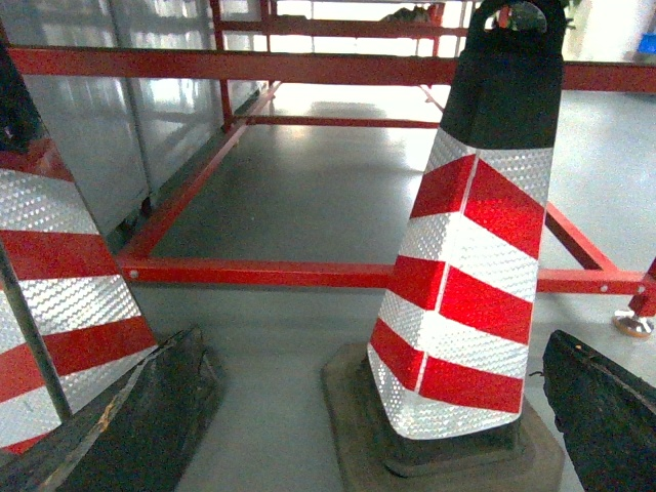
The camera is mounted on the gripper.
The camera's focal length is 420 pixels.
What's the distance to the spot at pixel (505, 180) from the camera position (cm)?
approx. 45.3 centimeters
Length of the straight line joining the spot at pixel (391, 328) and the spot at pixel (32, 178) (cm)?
approx. 49.6 centimeters
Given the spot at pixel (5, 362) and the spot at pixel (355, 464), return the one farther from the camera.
the spot at pixel (355, 464)
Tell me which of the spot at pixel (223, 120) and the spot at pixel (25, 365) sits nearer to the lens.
the spot at pixel (25, 365)
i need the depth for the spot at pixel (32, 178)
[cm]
approx. 45.3 centimeters
